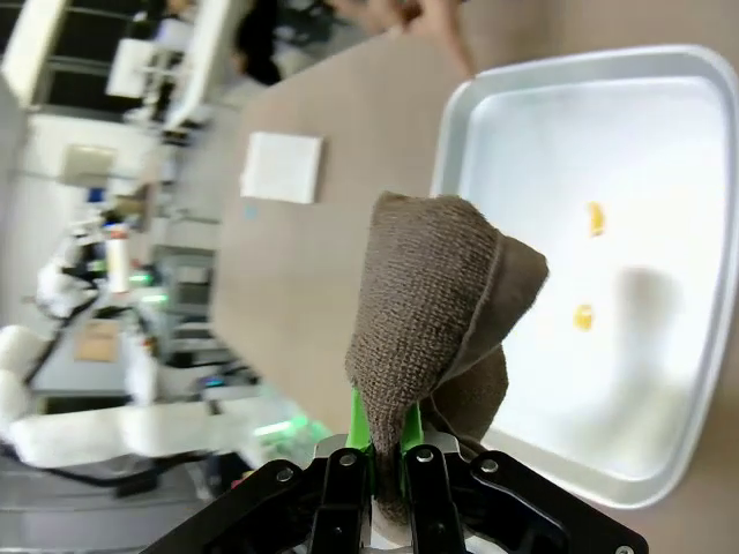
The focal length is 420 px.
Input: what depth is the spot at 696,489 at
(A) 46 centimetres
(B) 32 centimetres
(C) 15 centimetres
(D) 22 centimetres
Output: (D) 22 centimetres
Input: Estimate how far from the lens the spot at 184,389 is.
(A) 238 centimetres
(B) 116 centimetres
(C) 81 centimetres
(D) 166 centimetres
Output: (A) 238 centimetres
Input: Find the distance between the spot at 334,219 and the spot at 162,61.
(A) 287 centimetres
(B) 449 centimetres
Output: (B) 449 centimetres
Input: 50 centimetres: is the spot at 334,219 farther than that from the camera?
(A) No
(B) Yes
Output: (B) Yes
